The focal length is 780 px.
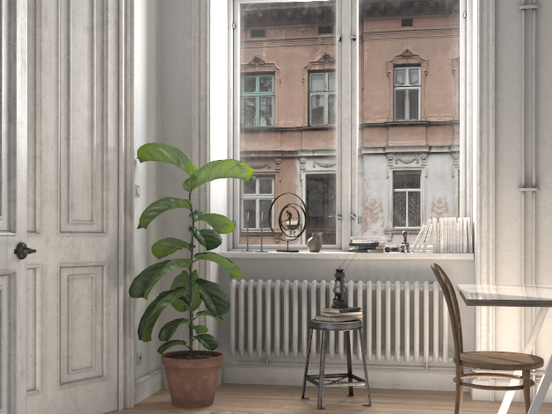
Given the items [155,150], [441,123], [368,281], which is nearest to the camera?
[155,150]

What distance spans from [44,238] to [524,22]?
3.23 meters

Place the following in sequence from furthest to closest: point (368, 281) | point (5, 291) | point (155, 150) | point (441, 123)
point (441, 123) → point (368, 281) → point (155, 150) → point (5, 291)

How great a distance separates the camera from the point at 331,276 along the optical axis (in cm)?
547

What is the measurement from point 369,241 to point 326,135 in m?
0.88

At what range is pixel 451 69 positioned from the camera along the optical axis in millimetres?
5602

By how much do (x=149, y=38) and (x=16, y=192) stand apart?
204 centimetres

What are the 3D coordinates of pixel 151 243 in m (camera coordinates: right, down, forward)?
(-0.84, 0.25, 5.27)

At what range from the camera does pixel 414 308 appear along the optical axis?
5179 mm

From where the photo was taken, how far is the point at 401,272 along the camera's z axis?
17.7ft

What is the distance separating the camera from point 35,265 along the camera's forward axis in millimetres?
4208

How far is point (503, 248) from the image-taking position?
197 inches

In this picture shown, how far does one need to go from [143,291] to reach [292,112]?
191 cm

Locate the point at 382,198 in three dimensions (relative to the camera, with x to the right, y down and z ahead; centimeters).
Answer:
(78, -6, 566)

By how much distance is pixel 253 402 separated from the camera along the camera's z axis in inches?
194

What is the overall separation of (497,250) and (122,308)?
7.87 feet

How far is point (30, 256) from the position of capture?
4.19 metres

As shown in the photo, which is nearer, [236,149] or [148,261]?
[148,261]

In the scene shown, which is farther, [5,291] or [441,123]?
[441,123]

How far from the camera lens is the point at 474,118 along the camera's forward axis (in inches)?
210

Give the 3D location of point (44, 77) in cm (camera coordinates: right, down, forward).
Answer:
(-126, -70, 430)

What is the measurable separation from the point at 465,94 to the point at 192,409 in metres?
2.88
